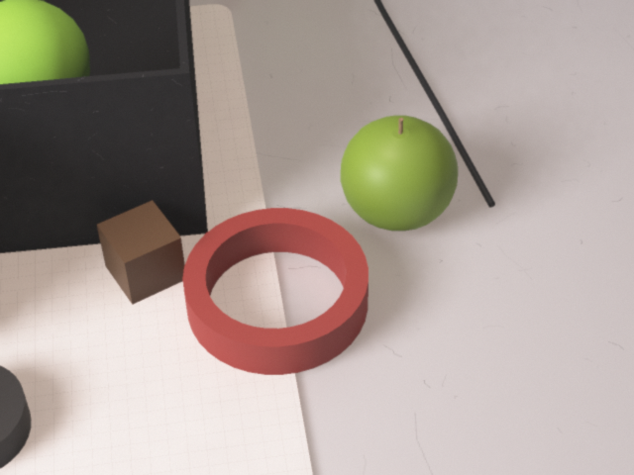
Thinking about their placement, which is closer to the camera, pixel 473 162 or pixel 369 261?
pixel 369 261

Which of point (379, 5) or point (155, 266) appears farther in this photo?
point (379, 5)

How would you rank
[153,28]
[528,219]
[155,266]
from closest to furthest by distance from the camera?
1. [155,266]
2. [528,219]
3. [153,28]

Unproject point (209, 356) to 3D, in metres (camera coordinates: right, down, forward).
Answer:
(-0.057, 0.064, 0.679)

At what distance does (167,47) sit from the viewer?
856mm

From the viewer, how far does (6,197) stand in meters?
0.70

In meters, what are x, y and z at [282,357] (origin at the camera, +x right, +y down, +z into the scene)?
(-0.018, 0.062, 0.659)

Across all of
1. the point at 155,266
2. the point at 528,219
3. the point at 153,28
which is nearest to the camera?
the point at 155,266

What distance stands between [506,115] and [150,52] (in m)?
0.24

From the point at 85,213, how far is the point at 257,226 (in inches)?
3.83

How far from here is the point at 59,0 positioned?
89.5 centimetres

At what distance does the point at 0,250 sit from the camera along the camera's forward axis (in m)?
0.73

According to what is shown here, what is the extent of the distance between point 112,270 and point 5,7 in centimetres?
15.8

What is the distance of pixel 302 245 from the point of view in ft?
2.37

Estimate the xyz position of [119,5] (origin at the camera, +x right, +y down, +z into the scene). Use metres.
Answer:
(-0.138, -0.162, 0.890)

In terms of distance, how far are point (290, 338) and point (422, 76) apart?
25.1cm

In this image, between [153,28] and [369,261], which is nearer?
[369,261]

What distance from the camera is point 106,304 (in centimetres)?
70.5

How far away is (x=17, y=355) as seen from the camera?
0.68m

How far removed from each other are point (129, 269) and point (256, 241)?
7.7 centimetres

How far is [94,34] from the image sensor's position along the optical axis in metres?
0.87

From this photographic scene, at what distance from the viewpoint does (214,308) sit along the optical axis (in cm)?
67.1
